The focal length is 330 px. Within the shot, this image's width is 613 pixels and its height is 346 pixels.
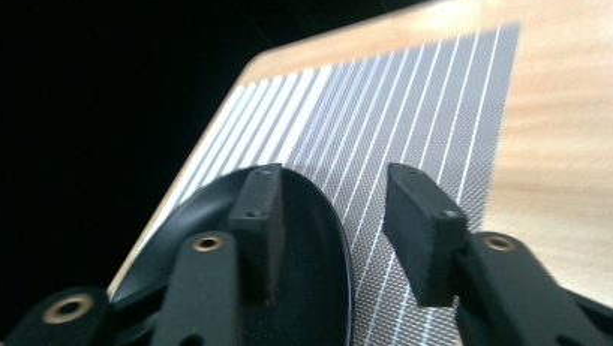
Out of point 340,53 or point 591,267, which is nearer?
point 591,267

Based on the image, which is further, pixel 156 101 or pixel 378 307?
pixel 156 101

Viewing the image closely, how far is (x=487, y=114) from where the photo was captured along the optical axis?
6.99 inches

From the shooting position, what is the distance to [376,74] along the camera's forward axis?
0.252 meters

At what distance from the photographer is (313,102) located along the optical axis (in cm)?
28.1

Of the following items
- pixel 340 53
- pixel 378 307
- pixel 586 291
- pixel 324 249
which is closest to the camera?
pixel 586 291

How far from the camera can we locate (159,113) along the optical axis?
0.855m

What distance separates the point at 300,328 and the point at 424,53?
0.658 feet

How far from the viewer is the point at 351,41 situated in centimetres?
30.0

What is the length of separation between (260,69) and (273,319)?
0.943 feet

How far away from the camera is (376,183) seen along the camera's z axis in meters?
0.196

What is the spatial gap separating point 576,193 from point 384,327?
10.0cm

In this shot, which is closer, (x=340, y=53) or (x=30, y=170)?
(x=340, y=53)

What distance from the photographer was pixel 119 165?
808mm

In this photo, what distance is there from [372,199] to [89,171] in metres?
0.801

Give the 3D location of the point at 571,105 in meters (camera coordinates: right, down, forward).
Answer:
(0.127, -0.032, 0.153)

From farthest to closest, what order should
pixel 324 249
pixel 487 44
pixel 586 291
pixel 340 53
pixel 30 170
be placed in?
pixel 30 170 → pixel 340 53 → pixel 487 44 → pixel 324 249 → pixel 586 291

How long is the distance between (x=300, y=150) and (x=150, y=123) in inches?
28.34

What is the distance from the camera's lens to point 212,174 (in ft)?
1.035

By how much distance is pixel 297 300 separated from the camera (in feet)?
0.593

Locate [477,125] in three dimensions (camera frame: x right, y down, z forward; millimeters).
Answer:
(94, -26, 177)

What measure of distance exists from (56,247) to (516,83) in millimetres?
919

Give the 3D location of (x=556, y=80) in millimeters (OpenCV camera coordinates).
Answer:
(128, -48, 164)
